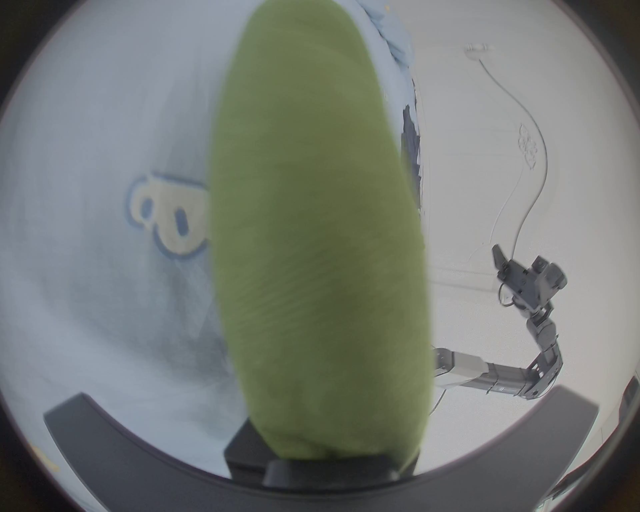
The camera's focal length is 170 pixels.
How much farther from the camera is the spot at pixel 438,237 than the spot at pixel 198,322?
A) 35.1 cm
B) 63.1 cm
B) 63.1 cm
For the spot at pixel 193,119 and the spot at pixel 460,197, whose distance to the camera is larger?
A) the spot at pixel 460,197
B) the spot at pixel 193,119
A) the spot at pixel 460,197
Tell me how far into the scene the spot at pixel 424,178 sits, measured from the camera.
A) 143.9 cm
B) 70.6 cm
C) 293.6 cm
B) 70.6 cm
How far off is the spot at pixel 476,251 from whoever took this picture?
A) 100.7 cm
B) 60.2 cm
B) 60.2 cm
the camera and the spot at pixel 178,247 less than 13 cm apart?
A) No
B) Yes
B) Yes
